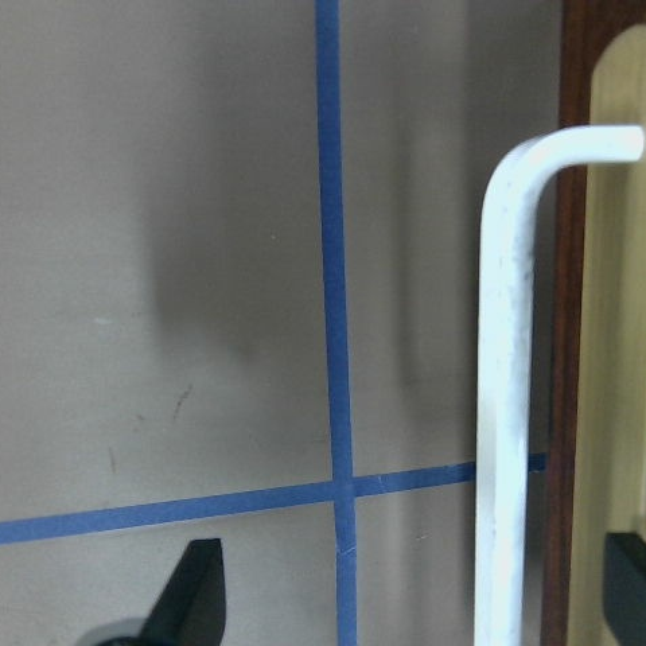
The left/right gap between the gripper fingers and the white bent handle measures 2.7 cm right.
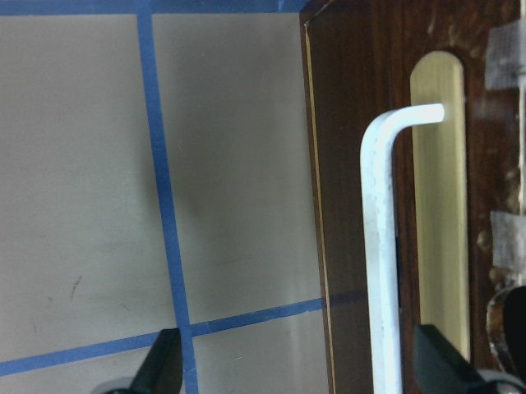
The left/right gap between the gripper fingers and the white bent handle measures 3.4 cm right.
